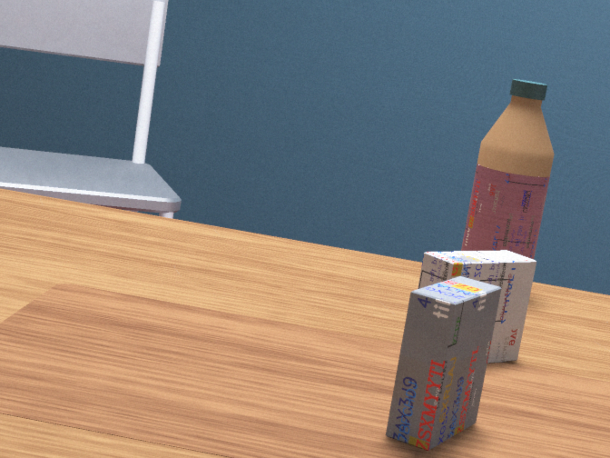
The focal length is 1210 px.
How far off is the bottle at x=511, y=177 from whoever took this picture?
About 100.5 centimetres.

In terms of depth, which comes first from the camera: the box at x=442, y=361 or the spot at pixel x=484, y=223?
The box at x=442, y=361 sits closer.

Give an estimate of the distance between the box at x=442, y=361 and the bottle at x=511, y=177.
That's roughly 38.8 centimetres.

